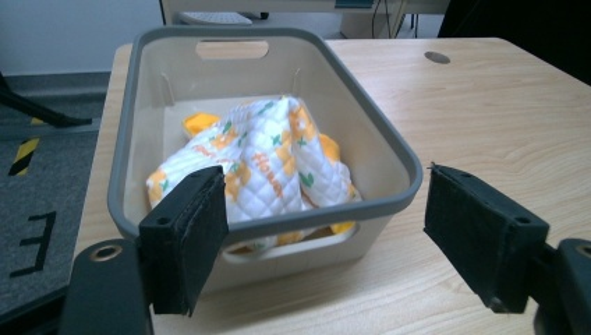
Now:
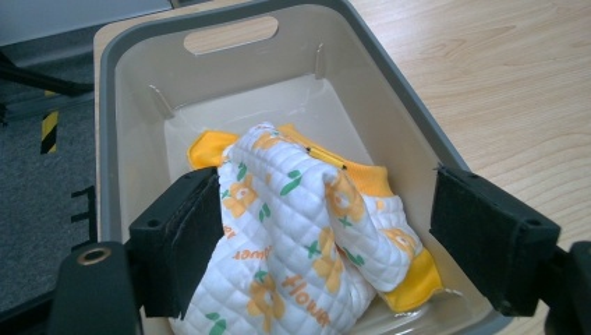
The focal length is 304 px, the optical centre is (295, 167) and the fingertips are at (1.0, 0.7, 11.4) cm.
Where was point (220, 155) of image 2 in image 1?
[210, 125]
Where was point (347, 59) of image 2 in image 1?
[318, 80]
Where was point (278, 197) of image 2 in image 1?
[255, 116]
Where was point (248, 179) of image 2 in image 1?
[232, 130]
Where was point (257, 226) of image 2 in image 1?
[234, 150]
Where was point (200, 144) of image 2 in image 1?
[193, 119]
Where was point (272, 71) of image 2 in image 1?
[259, 86]
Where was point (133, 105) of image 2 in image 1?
[148, 87]
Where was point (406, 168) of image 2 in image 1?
[356, 147]
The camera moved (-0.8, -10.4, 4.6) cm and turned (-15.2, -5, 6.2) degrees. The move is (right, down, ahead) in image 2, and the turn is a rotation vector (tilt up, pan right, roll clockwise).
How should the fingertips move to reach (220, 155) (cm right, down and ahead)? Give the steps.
In image 1: (210, 125)
Lens distortion: small
Corrected for the turn = (210, 125) rotated by (15.2, 5, -6.2) degrees = (224, 48)
Disparity in y = 48 - 155 = -107 px
Pixels from centre = 48 - 167 = -119 px
Depth = (focal length * move down - pixels from centre * move ahead) / disparity = (304 * (-10.4) - (-119) * 4.6) / (-107) = (-3161.6 - (-547.4)) / (-107) = -2614.2 / (-107) = 24.4 cm
Right of the camera = (x - centre x) * depth / focal length = (220 - 295) * 24.4 / 304 = -6.0 cm
Down from the camera = (y - centre y) * depth / focal length = (155 - 167) * 24.4 / 304 = -1.0 cm
From the fingertips = (right, down, depth) - fingertips = (-6.0, -1.0, 24.4) - (1.0, 0.7, 11.4) = (-7.0, -1.7, 13.0) cm
Would closing now pinch that exact spot? no
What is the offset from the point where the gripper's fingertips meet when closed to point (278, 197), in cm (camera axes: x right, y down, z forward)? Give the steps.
In image 1: (255, 116)
Lens distortion: small
Corrected for the turn = (255, 116) rotated by (15.2, 5, -6.2) degrees = (269, 32)
Disparity in y = 32 - 197 = -165 px
Pixels from centre = 32 - 167 = -135 px
Depth = (focal length * move down - pixels from centre * move ahead) / disparity = (304 * (-10.4) - (-135) * 4.6) / (-165) = (-3161.6 - (-621)) / (-165) = -2540.6 / (-165) = 15.4 cm
Right of the camera = (x - centre x) * depth / focal length = (278 - 295) * 15.4 / 304 = -0.9 cm
Down from the camera = (y - centre y) * depth / focal length = (197 - 167) * 15.4 / 304 = 1.5 cm
From the fingertips = (right, down, depth) - fingertips = (-0.9, 1.5, 15.4) - (1.0, 0.7, 11.4) = (-1.9, 0.8, 4.0) cm
Would closing now pinch that exact spot? no
